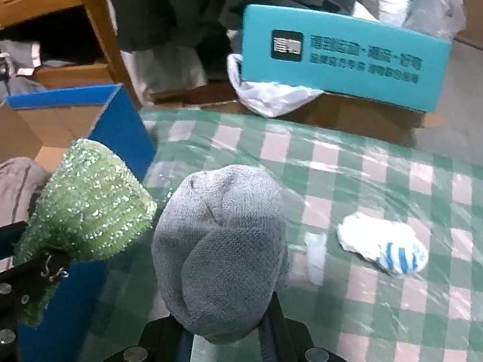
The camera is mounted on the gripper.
For my lab report, what is the width of the bunched grey sock seen at [222, 244]?
(A) 8.0 cm (B) 13.8 cm (C) 4.6 cm
=> C
Which has more distance from the camera: the teal box seen at [341, 56] or the checked tablecloth seen at [418, 295]?
(A) the checked tablecloth (B) the teal box
=> B
How far would I have to move to get from the teal box seen at [341, 56] to the white plastic bag seen at [270, 90] in a straight line?
(A) 13.3 cm (B) 24.0 cm
=> A
how far is it the checked tablecloth seen at [418, 295] to the bunched grey sock seen at [222, 244]
(A) 19.2 cm (B) 13.4 cm (C) 39.8 cm (D) 27.7 cm
=> D
